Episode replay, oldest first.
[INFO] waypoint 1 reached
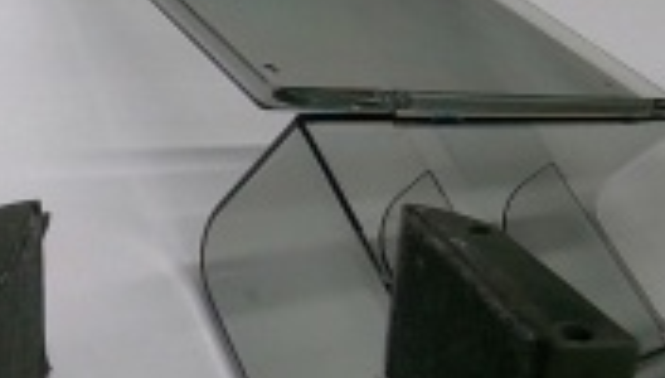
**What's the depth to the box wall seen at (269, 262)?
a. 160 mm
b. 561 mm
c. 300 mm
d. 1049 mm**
a. 160 mm

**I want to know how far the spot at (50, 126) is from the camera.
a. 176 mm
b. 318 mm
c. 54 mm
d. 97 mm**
a. 176 mm

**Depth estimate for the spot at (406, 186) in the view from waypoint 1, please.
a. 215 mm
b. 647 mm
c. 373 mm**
a. 215 mm

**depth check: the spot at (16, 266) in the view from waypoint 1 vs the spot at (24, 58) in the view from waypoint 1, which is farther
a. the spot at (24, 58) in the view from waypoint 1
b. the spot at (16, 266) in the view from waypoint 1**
a. the spot at (24, 58) in the view from waypoint 1

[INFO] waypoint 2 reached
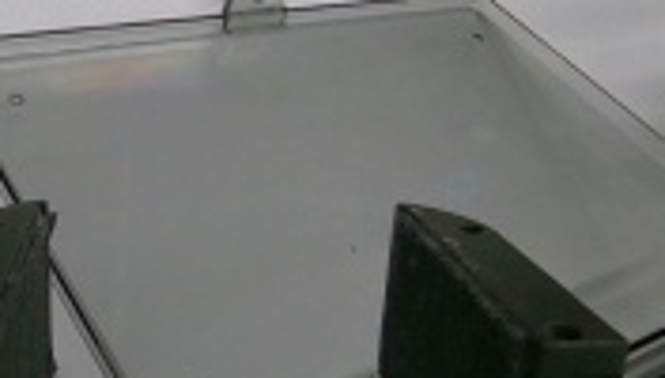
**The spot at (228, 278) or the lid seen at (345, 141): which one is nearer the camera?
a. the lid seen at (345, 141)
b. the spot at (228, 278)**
b. the spot at (228, 278)

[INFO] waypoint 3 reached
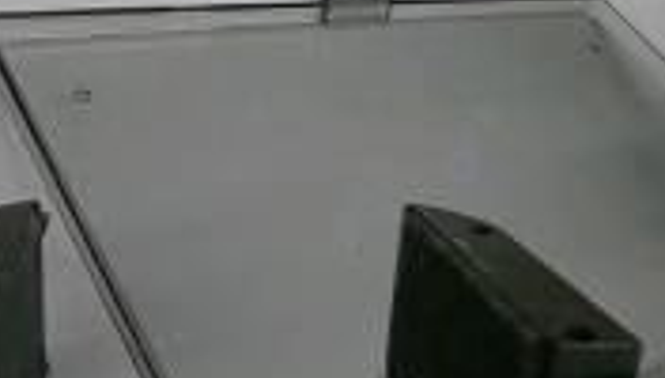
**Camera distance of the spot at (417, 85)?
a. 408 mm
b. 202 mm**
b. 202 mm

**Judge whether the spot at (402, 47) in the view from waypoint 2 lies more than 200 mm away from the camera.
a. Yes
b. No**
a. Yes

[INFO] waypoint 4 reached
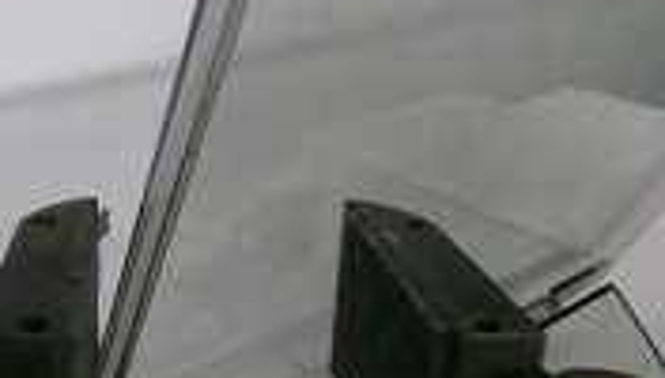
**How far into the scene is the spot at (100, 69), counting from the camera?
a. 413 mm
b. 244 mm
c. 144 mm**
b. 244 mm

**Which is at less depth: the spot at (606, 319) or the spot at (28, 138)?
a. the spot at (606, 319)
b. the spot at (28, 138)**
b. the spot at (28, 138)

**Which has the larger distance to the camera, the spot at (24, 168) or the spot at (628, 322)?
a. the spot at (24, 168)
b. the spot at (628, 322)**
b. the spot at (628, 322)

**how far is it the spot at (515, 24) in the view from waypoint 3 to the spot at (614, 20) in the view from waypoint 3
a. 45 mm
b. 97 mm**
a. 45 mm

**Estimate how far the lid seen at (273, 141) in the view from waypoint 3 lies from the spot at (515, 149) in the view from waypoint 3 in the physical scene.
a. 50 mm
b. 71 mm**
b. 71 mm

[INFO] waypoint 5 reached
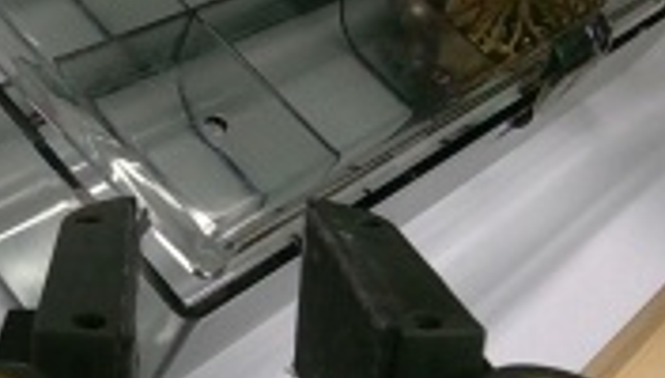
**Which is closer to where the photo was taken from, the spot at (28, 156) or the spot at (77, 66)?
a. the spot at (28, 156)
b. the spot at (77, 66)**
a. the spot at (28, 156)

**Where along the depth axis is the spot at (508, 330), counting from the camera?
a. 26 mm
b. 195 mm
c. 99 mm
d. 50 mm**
b. 195 mm

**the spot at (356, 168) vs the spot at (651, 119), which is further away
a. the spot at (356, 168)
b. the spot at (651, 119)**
b. the spot at (651, 119)

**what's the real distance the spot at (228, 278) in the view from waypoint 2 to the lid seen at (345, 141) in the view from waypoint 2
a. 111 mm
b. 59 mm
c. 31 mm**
b. 59 mm

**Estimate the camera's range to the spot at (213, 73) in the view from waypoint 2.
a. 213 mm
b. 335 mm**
a. 213 mm

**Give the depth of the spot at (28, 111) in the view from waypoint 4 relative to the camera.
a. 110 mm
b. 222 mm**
b. 222 mm

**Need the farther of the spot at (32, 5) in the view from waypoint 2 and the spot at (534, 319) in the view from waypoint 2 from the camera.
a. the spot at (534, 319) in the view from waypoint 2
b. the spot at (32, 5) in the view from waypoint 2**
b. the spot at (32, 5) in the view from waypoint 2

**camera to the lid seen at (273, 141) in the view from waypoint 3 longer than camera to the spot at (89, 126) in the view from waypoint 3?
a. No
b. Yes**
b. Yes

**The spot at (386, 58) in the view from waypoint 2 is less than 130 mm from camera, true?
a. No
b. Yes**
a. No

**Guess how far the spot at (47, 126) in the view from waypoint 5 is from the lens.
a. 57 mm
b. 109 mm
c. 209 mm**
b. 109 mm

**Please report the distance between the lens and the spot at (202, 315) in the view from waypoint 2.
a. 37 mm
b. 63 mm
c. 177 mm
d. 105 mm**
c. 177 mm

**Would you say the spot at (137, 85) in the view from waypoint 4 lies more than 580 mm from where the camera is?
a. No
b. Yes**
a. No

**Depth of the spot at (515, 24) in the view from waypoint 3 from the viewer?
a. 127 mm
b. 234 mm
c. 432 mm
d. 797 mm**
b. 234 mm

